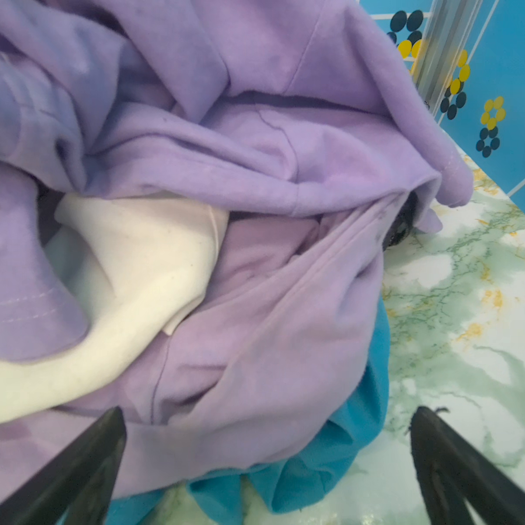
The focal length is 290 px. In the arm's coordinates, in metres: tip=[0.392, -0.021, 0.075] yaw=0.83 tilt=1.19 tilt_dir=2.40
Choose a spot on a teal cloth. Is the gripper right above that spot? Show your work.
Teal cloth: at (292, 484)
Spot straight below the gripper: (263, 428)
Error right in the picture ≈ 0.012 m
Error up in the picture ≈ -0.010 m
Picture right, in the arm's axes = (cos(yaw), sin(yaw)) = (cos(0.83), sin(0.83)) = (0.675, 0.738)
Picture up, in the arm's axes = (-sin(yaw), cos(yaw)) = (-0.738, 0.675)
Move = error right × picture right + error up × picture up = 0.012 × (0.675, 0.738) + (-0.010) × (-0.738, 0.675) = (0.015, 0.002) m
New position = tip + move = (0.392, -0.021) + (0.015, 0.002) = (0.407, -0.019) m
Distance to move = √(0.015² + 0.002²) = 0.015 m
Lined up (within 0.02 m)? 0.015 < 0.02, so yes
